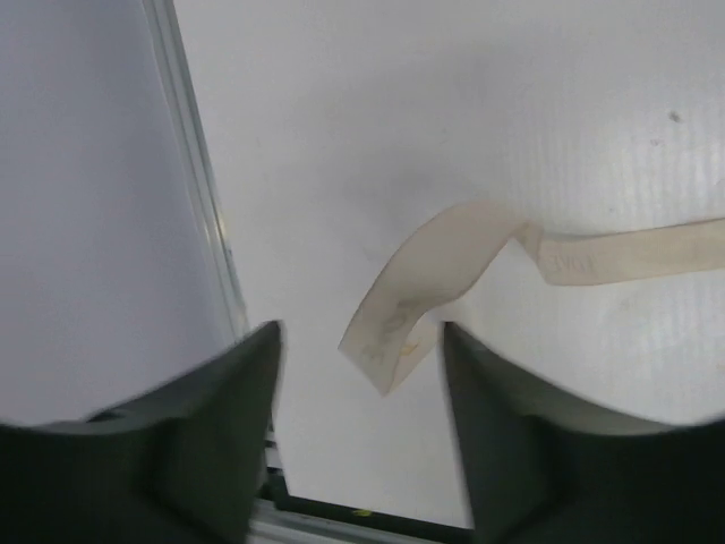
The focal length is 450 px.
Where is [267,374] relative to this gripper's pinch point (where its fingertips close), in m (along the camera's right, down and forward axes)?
(-0.026, 0.010, -0.024)

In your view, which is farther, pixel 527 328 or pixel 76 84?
pixel 76 84

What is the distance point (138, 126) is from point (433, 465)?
0.36 metres

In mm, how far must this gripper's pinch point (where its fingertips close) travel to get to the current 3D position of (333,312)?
178

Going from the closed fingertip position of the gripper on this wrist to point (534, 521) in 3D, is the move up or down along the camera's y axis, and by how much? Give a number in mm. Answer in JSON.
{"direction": "down", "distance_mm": 22}

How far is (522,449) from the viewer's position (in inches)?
2.79

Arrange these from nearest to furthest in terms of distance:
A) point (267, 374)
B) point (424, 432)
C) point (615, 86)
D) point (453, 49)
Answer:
point (267, 374)
point (615, 86)
point (453, 49)
point (424, 432)

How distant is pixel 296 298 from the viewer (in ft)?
1.11

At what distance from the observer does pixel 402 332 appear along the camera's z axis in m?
0.30

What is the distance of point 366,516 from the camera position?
376mm

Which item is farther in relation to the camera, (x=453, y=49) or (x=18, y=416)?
(x=18, y=416)

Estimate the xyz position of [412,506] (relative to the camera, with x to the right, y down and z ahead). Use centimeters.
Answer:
(3.8, 17.9, 34.9)

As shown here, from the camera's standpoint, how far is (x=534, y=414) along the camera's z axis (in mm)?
72

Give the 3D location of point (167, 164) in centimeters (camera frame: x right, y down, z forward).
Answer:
(-17.2, -9.9, 38.5)

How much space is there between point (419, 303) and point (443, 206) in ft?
0.21

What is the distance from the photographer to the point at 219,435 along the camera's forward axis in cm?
8.5

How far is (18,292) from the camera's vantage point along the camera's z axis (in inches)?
11.29

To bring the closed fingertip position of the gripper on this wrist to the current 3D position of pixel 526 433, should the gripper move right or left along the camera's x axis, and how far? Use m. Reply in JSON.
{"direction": "right", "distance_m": 0.027}

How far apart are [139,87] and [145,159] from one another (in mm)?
59

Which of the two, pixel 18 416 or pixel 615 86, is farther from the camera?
pixel 18 416

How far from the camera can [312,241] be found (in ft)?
1.04

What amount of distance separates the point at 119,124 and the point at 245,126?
0.12 m

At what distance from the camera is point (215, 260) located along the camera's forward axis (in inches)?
15.52

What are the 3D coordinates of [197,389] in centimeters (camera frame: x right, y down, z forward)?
(-3.3, 2.2, 8.7)

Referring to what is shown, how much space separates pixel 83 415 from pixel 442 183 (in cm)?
30.1

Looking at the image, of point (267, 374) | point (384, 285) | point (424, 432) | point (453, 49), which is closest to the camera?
point (267, 374)

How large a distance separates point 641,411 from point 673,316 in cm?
6.1
